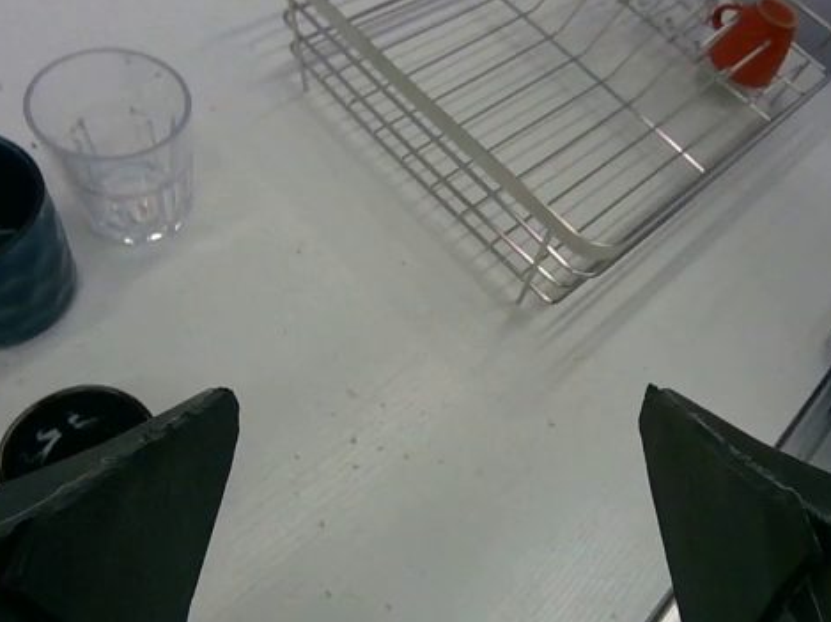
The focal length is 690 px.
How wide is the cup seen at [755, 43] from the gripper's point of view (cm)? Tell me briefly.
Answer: A gripper closing on the cup seen at [755, 43] needs an opening of about 6.0cm.
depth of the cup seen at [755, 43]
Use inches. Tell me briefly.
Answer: The cup seen at [755, 43] lies at roughly 23.0in from the camera.
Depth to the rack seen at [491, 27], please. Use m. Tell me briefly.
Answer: From where the picture was taken, the rack seen at [491, 27] is about 0.608m away.
